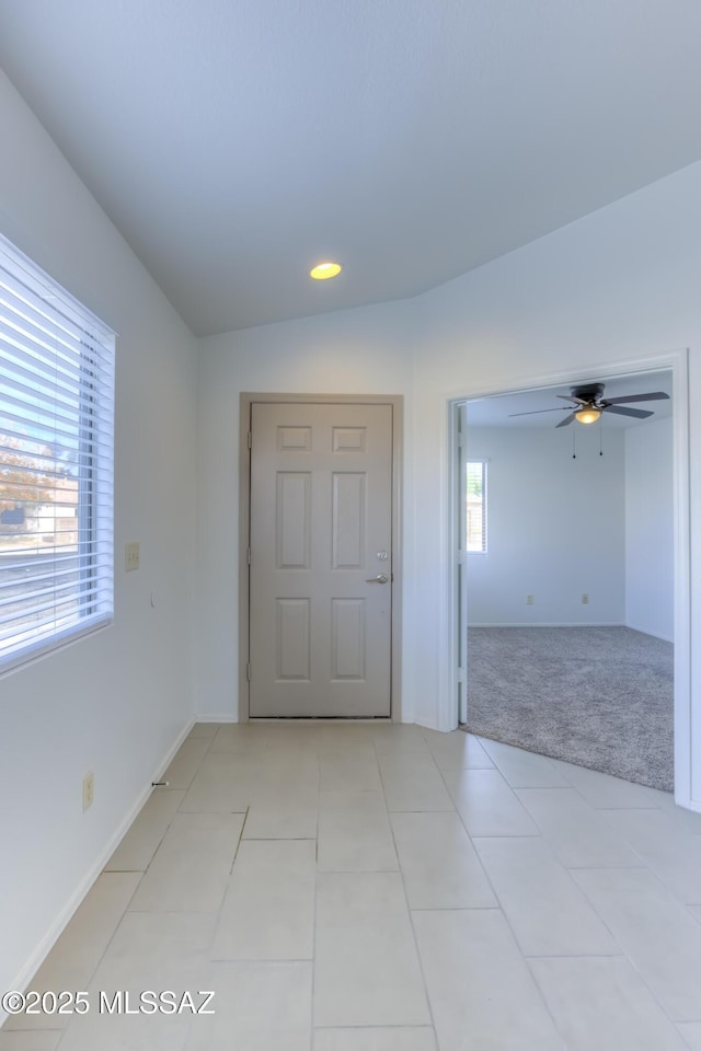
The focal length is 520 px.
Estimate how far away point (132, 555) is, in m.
2.195
